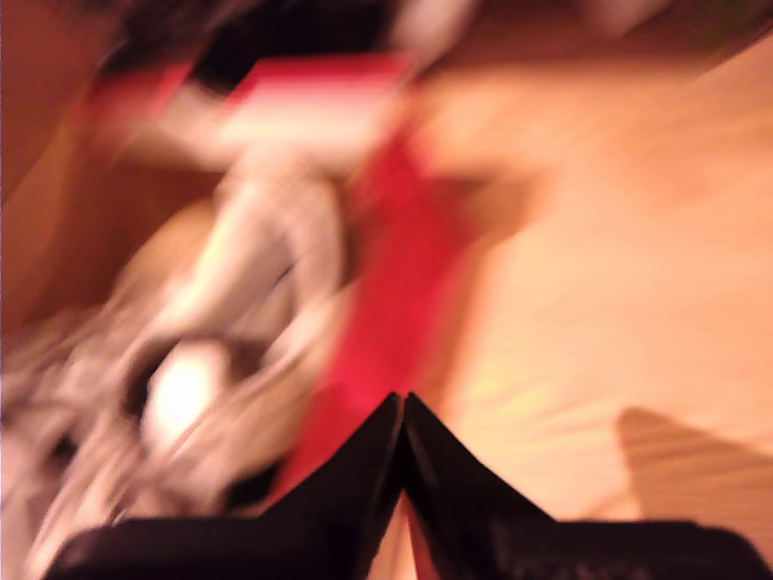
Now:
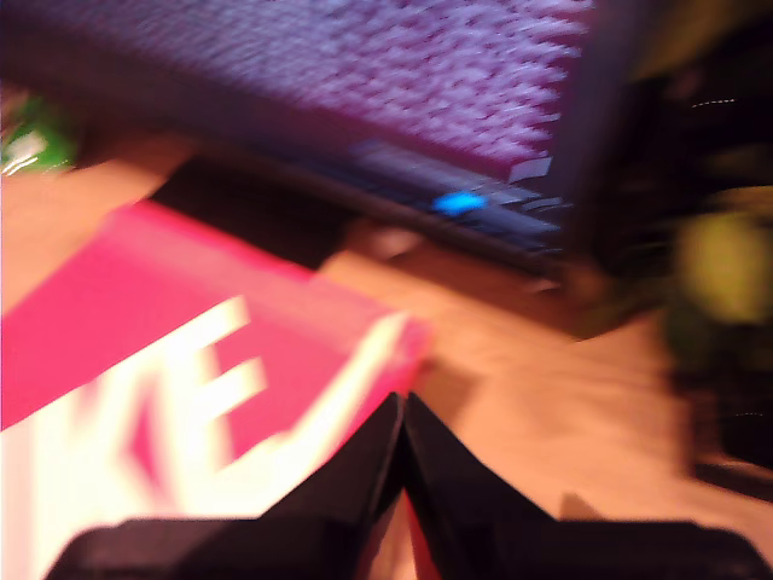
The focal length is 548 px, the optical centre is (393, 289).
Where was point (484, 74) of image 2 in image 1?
out of view
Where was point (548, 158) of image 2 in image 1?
out of view
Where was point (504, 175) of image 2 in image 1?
out of view
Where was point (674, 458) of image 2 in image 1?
out of view
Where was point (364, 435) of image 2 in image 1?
on the gripper
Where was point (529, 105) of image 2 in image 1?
out of view
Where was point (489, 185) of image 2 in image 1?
out of view
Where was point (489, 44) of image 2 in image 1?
out of view
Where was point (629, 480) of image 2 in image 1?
out of view
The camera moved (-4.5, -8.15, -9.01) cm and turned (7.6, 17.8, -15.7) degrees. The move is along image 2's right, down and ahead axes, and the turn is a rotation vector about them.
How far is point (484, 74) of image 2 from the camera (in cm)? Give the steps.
Same point in image 1: out of view, so can't triangulate
Estimated depth ≈ 27.0 cm
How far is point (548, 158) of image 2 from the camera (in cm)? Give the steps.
Same point in image 1: out of view, so can't triangulate
Estimated depth ≈ 28.9 cm
